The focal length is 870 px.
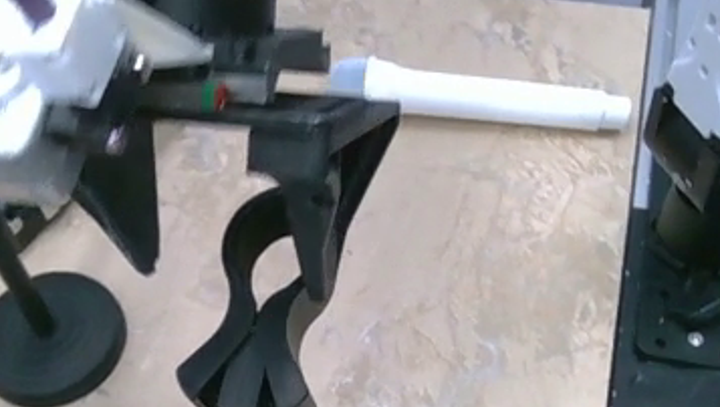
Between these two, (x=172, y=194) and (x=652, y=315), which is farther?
(x=172, y=194)

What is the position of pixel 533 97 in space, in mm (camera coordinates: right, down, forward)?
(135, -81, 722)

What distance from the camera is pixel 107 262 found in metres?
0.652

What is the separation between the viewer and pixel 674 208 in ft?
1.973

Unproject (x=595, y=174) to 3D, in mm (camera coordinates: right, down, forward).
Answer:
(179, -20, 700)

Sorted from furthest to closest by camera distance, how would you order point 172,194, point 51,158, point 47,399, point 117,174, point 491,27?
point 491,27 > point 172,194 > point 47,399 > point 117,174 > point 51,158

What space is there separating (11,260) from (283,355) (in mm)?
270

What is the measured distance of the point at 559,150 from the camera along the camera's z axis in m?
0.716

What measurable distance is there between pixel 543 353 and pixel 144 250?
13.24 inches

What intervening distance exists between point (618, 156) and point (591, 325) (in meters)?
0.162

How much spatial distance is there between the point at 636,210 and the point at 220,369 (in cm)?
43.4

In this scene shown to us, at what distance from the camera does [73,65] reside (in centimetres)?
17.6

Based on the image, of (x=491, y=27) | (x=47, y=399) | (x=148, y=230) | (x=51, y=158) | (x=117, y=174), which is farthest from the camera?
(x=491, y=27)

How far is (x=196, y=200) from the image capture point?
27.20 inches

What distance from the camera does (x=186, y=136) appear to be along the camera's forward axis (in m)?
0.738

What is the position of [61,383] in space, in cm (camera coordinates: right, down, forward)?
(-20.6, 12.3, 56.9)

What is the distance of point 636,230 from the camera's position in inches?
26.04

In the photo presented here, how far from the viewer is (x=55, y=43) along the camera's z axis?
0.173 m

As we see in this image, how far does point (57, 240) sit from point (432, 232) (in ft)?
0.959

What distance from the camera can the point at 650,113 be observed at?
1.870 ft

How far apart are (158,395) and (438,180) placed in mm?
277

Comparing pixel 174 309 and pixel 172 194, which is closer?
pixel 174 309

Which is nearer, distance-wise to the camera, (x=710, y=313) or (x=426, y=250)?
(x=710, y=313)
